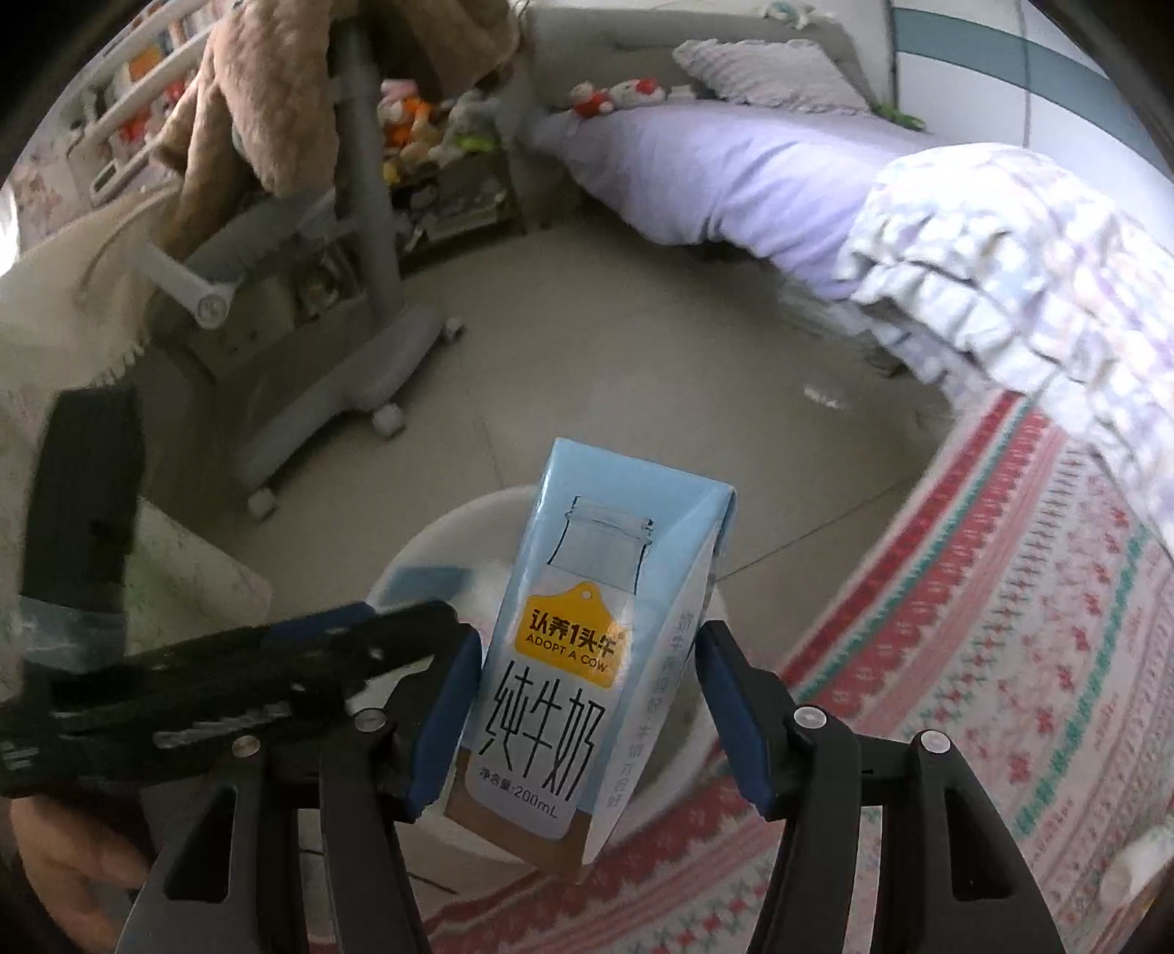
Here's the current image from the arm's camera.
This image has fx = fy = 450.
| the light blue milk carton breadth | 5 cm |
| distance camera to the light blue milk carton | 10 cm |
